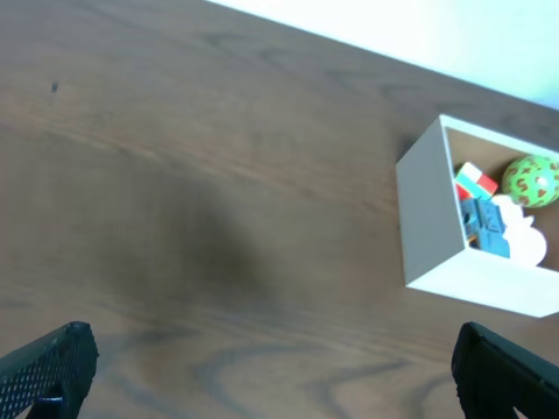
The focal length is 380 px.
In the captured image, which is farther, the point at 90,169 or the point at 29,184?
the point at 90,169

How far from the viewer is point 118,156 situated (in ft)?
1.377

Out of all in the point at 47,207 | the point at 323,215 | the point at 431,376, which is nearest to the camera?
the point at 47,207

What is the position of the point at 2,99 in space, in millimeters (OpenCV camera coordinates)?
(-314, -125, 416)

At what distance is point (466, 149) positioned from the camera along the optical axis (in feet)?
1.624

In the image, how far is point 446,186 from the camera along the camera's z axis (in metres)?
0.402

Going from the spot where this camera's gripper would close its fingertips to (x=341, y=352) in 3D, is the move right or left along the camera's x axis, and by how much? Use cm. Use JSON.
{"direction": "right", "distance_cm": 6.5}

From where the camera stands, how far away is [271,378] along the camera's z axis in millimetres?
345

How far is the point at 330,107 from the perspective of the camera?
0.565m

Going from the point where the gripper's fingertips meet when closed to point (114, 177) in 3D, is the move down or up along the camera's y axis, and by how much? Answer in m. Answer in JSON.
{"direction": "up", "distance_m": 0.069}

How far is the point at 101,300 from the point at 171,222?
0.337ft

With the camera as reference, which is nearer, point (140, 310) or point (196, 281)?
point (140, 310)

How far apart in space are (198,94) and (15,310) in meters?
0.327

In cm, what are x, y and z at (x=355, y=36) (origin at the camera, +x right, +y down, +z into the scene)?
(13.1, -29.9, 65.6)

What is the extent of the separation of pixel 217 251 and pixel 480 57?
59.0 centimetres

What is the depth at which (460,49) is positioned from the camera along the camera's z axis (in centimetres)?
66.1

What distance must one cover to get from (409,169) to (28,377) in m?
0.483

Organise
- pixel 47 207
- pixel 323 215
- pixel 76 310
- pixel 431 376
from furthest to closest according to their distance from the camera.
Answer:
pixel 323 215 > pixel 431 376 > pixel 47 207 > pixel 76 310

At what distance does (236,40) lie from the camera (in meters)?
0.585

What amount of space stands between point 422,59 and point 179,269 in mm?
574

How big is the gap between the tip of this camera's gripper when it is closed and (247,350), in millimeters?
276

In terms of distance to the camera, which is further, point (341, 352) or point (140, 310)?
point (341, 352)

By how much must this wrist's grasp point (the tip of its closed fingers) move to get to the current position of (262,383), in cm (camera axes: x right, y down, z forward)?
(-1.2, 12.4, 24.6)

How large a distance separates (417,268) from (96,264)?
0.334 metres

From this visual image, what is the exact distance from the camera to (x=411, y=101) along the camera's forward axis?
0.629 m

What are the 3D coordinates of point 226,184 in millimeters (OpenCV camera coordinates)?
(-62, -29, 442)

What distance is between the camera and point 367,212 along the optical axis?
48.0 cm
